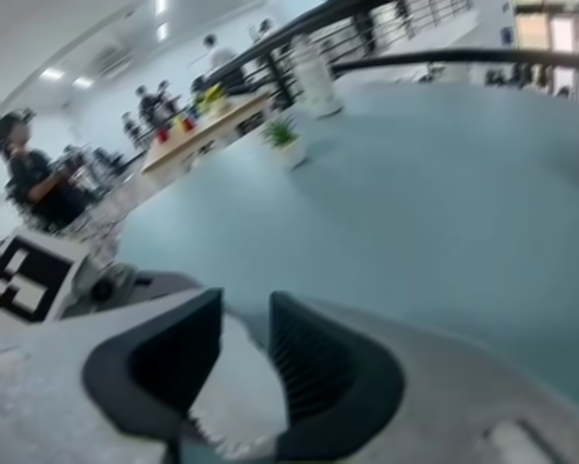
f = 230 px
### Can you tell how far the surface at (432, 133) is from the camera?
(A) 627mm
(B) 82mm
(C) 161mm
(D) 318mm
D

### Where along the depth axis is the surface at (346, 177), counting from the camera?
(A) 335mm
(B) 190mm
A

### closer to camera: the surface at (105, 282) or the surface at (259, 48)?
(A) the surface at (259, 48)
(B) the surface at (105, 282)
B

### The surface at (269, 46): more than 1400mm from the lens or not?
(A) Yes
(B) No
B

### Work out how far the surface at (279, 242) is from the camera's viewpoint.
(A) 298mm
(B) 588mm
A

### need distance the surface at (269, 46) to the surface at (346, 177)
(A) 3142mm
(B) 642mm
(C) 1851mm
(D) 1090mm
D

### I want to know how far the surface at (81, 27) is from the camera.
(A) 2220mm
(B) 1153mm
B

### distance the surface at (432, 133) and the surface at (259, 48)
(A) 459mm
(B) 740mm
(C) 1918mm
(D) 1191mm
D

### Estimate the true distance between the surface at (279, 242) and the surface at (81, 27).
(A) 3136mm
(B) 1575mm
A

